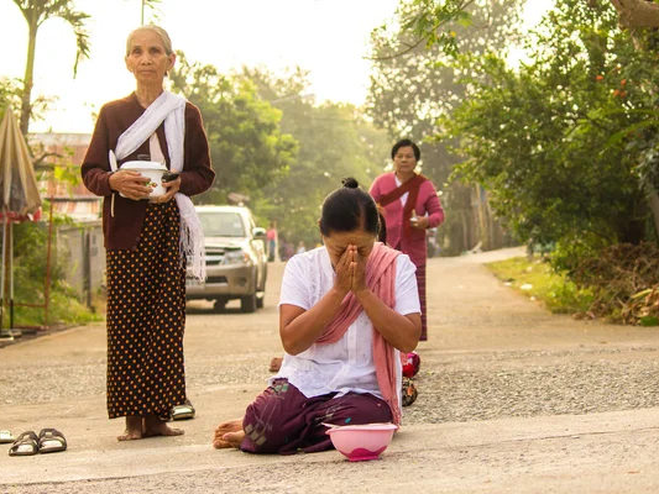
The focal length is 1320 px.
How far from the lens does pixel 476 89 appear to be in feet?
60.3

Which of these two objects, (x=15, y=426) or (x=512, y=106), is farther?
(x=512, y=106)

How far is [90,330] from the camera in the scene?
18708 mm

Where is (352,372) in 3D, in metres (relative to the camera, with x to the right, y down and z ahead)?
(0.10, 0.54, 5.74)

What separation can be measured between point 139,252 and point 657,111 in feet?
30.1

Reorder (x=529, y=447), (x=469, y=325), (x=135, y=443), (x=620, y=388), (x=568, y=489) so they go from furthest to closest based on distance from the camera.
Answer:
1. (x=469, y=325)
2. (x=620, y=388)
3. (x=135, y=443)
4. (x=529, y=447)
5. (x=568, y=489)

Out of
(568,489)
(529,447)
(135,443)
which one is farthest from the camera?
(135,443)

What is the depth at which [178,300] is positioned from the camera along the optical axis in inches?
263

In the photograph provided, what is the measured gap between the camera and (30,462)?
600cm

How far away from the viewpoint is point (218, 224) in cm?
2373

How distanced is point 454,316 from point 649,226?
3.11m

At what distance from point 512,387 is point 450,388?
1.28 ft

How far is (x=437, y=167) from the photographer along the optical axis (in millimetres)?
61604

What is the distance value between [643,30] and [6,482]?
12121mm

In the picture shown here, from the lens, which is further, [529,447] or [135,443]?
[135,443]

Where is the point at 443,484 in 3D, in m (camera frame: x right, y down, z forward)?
(0.38, 0.81, 4.49)

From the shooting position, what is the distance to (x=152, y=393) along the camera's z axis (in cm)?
661

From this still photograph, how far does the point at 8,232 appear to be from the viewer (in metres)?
18.5

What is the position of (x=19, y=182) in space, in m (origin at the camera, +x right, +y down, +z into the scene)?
(-3.84, -0.80, 16.35)

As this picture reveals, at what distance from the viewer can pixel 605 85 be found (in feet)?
55.1

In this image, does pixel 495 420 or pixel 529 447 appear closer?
pixel 529 447

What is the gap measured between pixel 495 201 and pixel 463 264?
20689mm

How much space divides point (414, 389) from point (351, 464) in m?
2.20
